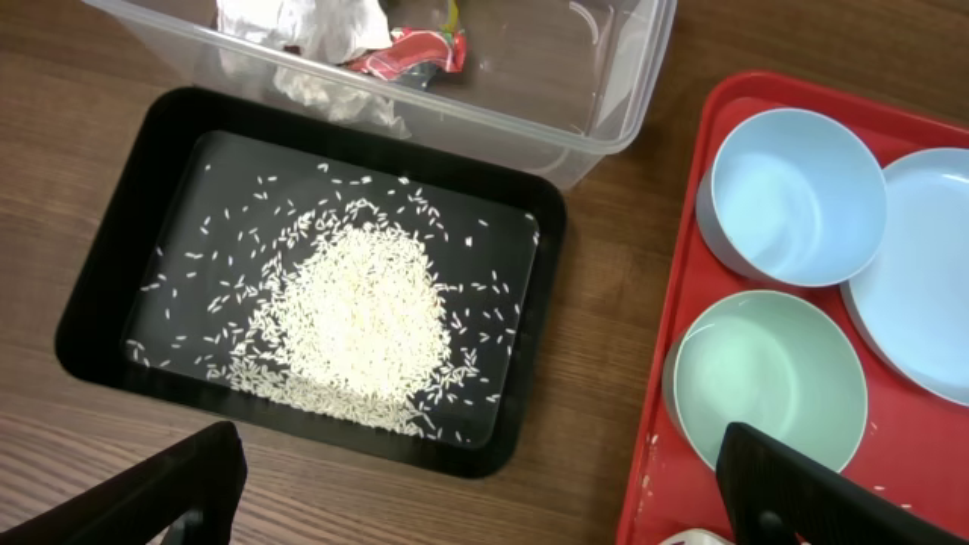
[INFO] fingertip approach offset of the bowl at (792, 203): 27.6 centimetres
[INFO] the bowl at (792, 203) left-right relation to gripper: right
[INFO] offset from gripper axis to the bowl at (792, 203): right by 22.7 centimetres, down by 4.0 centimetres
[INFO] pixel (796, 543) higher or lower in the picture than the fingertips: lower
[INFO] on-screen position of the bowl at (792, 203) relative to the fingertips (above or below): above
